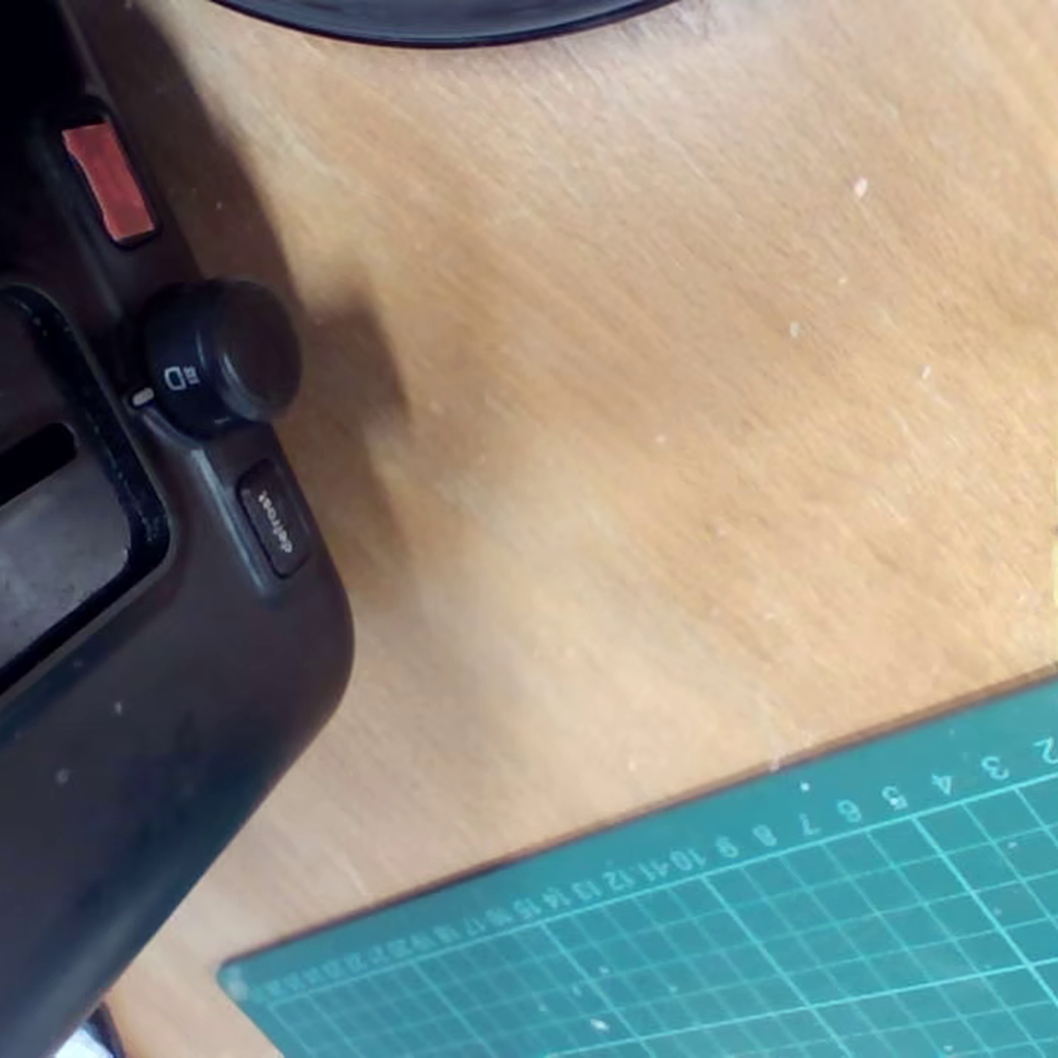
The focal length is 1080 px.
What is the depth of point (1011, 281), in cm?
24.1
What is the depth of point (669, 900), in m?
0.373
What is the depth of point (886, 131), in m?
0.237
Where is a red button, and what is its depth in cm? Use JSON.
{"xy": [109, 180], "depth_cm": 26.2}
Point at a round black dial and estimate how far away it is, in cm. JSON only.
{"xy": [219, 357], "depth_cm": 25.0}
